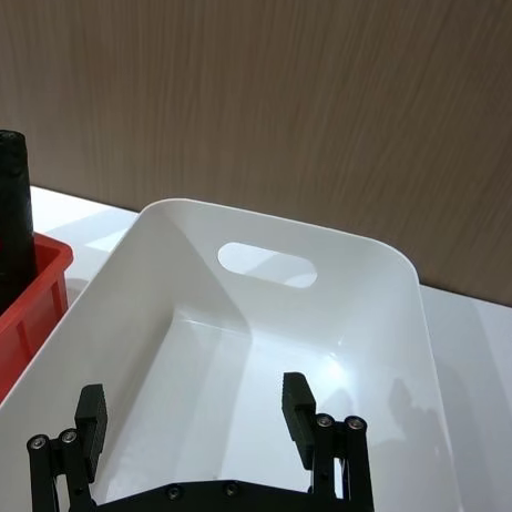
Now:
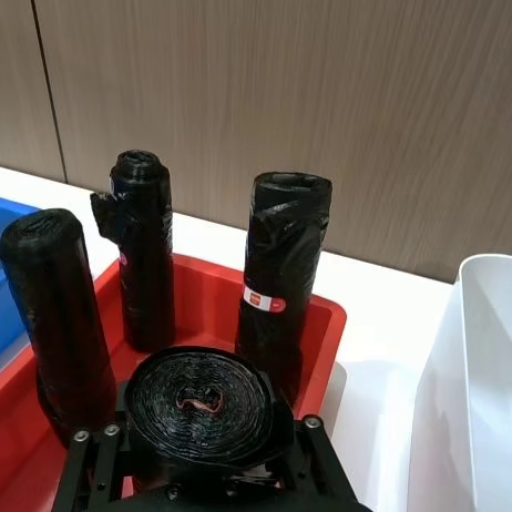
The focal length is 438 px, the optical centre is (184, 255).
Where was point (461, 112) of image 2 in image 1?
[197, 82]
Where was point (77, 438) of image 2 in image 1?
on the gripper
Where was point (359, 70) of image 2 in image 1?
[114, 42]
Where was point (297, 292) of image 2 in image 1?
[8, 232]
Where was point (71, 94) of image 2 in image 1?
out of view
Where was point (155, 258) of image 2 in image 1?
out of view
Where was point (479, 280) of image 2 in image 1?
[172, 221]
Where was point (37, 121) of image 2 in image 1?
out of view
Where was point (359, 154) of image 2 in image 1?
[131, 119]
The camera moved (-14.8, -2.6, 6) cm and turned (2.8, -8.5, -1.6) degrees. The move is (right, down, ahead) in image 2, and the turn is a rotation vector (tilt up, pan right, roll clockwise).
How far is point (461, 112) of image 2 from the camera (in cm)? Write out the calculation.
Match in image 1: (197, 82)
Lens distortion: small
With the camera's turn undone = (197, 82) rotated by (-2.8, 8.5, 1.6) degrees = (267, 105)
Shift in x = 267 - 461 = -194 px
Pixels from centre = 267 - 184 = 83 px
Depth = (focal length * move right - pixels from centre * move ahead) / shift = (438 * (-14.8) - 83 * 6) / (-194) = (-6482.4 - 498) / (-194) = -6980.4 / (-194) = 36.0 cm
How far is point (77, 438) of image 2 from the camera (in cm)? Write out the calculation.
Match in image 1: it moves with the camera, so can't triangulate
Depth ~ 14.3 cm
